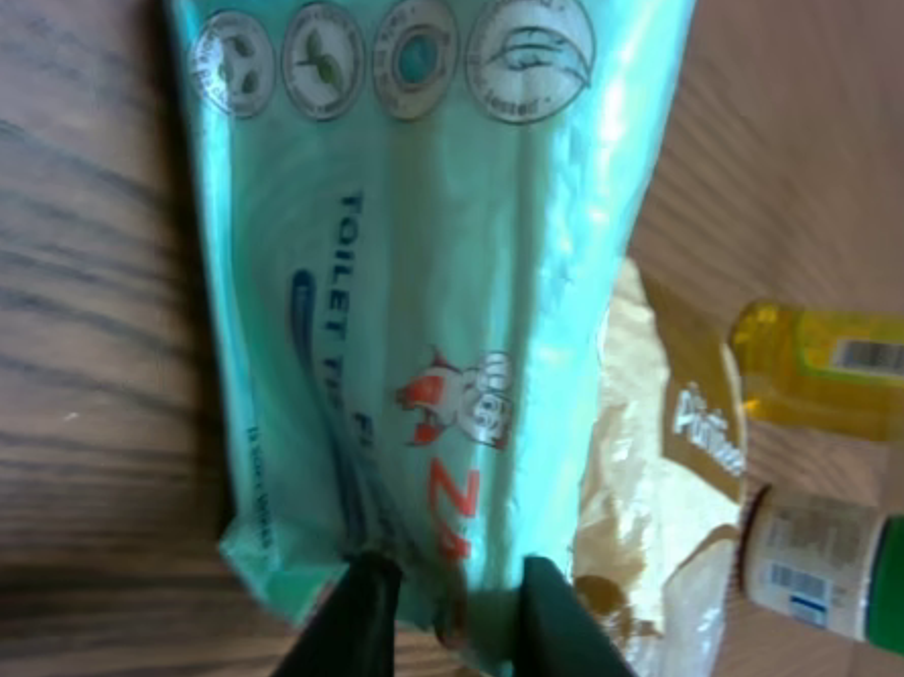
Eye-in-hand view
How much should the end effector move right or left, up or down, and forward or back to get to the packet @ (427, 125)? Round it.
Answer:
1cm left, 6cm up and 1cm forward in the gripper frame.
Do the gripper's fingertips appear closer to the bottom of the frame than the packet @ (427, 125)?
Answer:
Yes.
